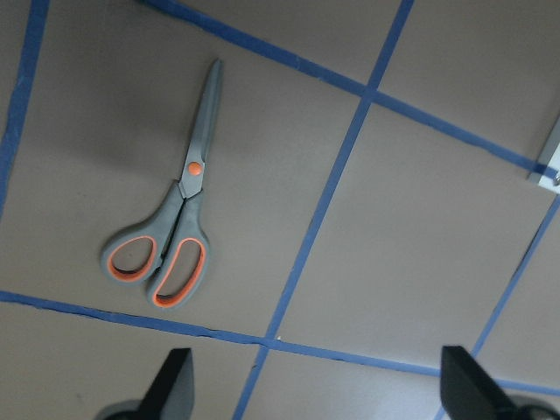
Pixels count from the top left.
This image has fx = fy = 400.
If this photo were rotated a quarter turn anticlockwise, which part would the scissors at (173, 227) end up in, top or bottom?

bottom

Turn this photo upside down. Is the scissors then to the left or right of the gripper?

right

